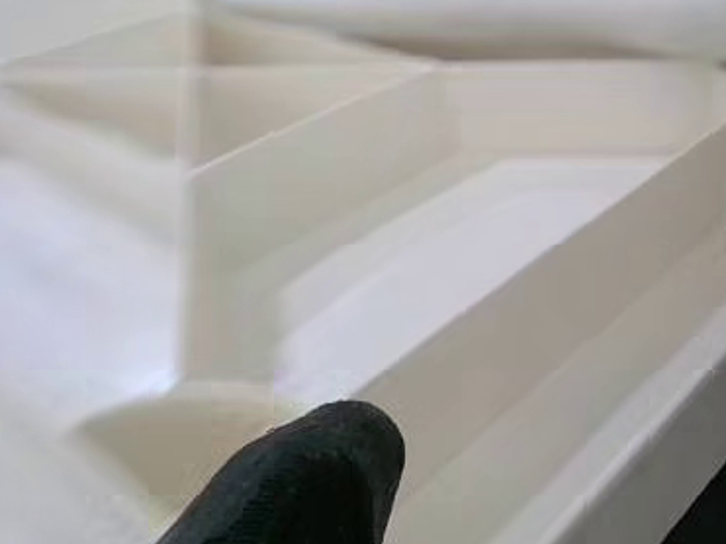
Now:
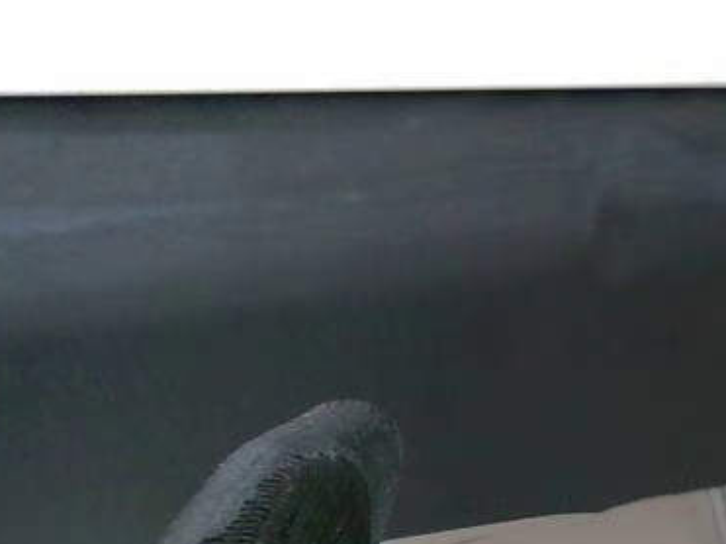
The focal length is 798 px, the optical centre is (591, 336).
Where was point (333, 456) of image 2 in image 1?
on the gripper
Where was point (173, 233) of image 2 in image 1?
out of view
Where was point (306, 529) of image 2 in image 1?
on the gripper
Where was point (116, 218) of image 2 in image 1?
out of view
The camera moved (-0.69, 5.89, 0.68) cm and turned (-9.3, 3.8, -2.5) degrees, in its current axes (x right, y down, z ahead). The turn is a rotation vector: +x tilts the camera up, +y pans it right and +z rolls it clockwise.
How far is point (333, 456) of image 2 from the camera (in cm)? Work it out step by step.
Match in image 1: it moves with the camera, so can't triangulate
Estimated depth ≈ 8.2 cm
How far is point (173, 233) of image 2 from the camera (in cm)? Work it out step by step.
Match in image 1: out of view, so can't triangulate
Estimated depth ≈ 19.4 cm
